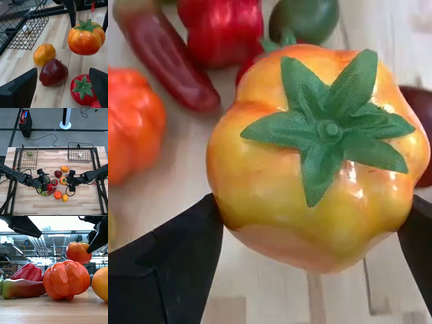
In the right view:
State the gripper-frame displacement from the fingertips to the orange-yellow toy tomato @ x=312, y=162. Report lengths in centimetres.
0.4 cm to the left; 2.7 cm up; 2.2 cm back
